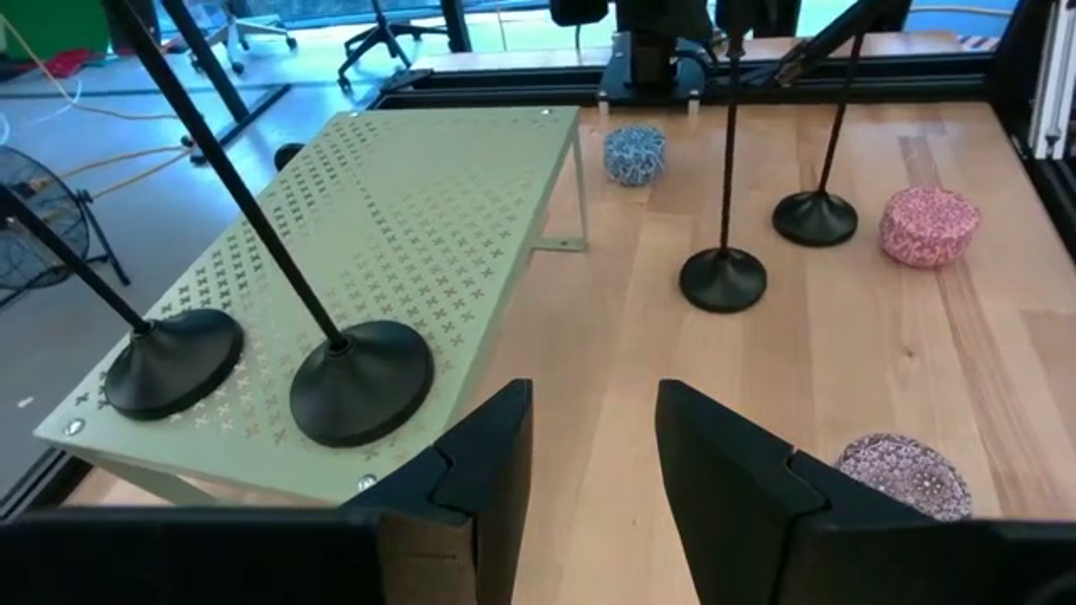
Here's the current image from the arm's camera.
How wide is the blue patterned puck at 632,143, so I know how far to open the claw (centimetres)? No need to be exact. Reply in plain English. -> The blue patterned puck at 632,143 measures 6 centimetres across.
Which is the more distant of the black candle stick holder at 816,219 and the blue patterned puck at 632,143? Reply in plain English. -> Of the black candle stick holder at 816,219 and the blue patterned puck at 632,143, the more distant from the viewpoint is the blue patterned puck.
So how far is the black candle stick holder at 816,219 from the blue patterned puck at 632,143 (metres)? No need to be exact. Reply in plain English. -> The 3D distance between the black candle stick holder at 816,219 and the blue patterned puck at 632,143 comes to 0.19 metres.
